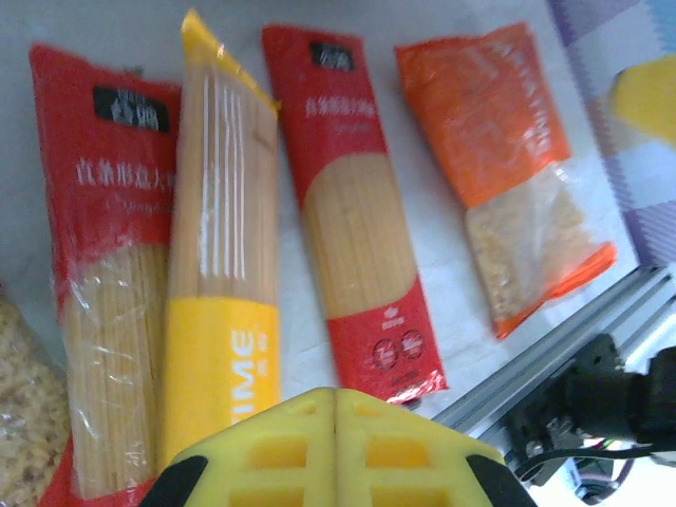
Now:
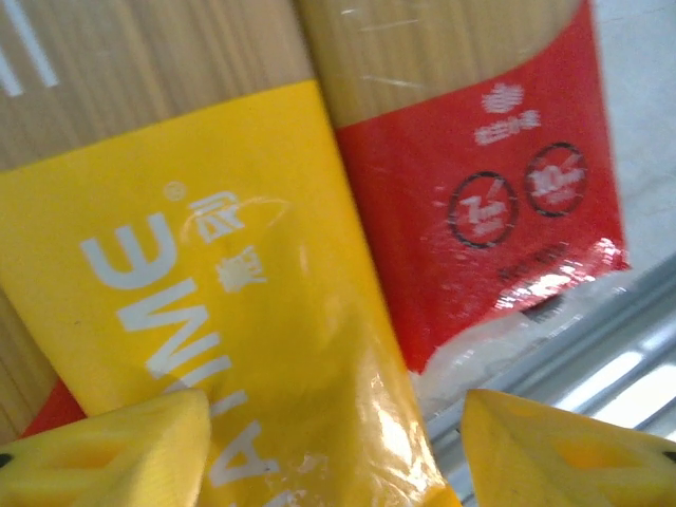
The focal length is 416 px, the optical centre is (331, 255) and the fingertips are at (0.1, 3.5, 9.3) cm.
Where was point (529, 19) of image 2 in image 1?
[399, 285]
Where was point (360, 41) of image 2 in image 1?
[342, 290]
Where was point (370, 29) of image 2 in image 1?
[345, 286]
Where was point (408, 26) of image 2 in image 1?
[358, 286]
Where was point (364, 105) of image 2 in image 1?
[341, 311]
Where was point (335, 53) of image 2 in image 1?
[333, 293]
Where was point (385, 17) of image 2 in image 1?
[350, 283]
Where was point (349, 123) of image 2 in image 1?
[335, 317]
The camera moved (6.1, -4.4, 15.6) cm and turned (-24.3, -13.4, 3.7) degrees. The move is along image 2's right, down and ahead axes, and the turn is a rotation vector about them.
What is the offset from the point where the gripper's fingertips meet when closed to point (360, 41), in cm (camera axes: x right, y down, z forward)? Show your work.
In image 1: (342, 290)
Lens distortion: small
With the camera's turn undone = (342, 290) rotated by (24.3, 13.4, -3.7) degrees = (443, 101)
Disparity in x = 443 - 360 = 83 px
Pixels from centre = 443 - 331 = 112 px
Depth = (focal length * move right - pixels from centre * move ahead) / disparity = (416 * 6.1 - 112 * 15.6) / 83 = (2537.6 - 1747.2) / 83 = 790.4 / 83 = 9.5 cm
Right of the camera = (x - centre x) * depth / focal length = (360 - 331) * 9.5 / 416 = 0.7 cm
Down from the camera = (y - centre y) * depth / focal length = (41 - 255) * 9.5 / 416 = -4.9 cm
Offset = (right, down, depth) - fingertips = (0.7, -4.9, 9.5) - (0.1, 3.5, 9.3) = (0.6, -8.4, 0.2) cm
Between the fingers? no
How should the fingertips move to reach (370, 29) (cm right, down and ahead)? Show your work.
In image 1: (345, 286)
Lens distortion: small
With the camera's turn undone = (345, 286) rotated by (24.3, 13.4, -3.7) degrees = (447, 96)
Disparity in x = 447 - 370 = 77 px
Pixels from centre = 447 - 331 = 116 px
Depth = (focal length * move right - pixels from centre * move ahead) / disparity = (416 * 6.1 - 116 * 15.6) / 77 = (2537.6 - 1809.6) / 77 = 728 / 77 = 9.5 cm
Right of the camera = (x - centre x) * depth / focal length = (370 - 331) * 9.5 / 416 = 0.9 cm
Down from the camera = (y - centre y) * depth / focal length = (29 - 255) * 9.5 / 416 = -5.2 cm
Offset = (right, down, depth) - fingertips = (0.9, -5.2, 9.5) - (0.1, 3.5, 9.3) = (0.8, -8.7, 0.2) cm
Between the fingers? no
